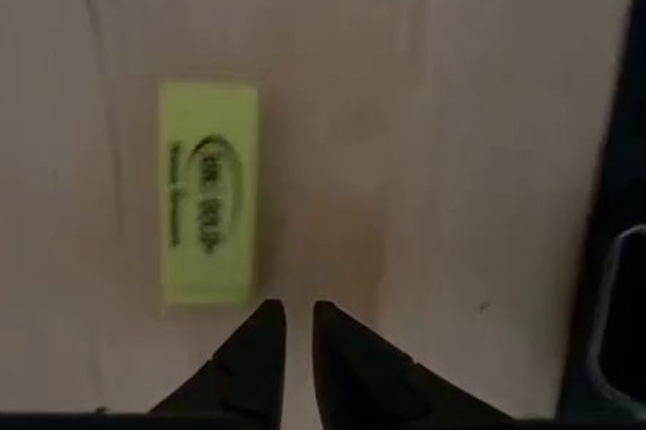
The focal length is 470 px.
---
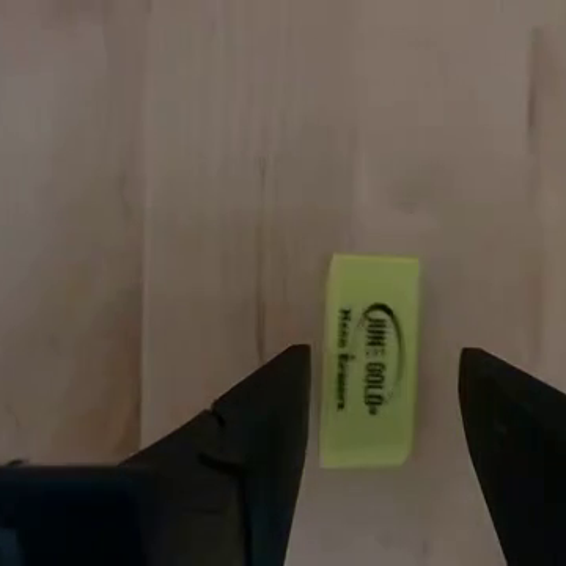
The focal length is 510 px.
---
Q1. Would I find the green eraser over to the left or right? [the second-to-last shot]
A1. left

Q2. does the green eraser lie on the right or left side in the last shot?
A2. right

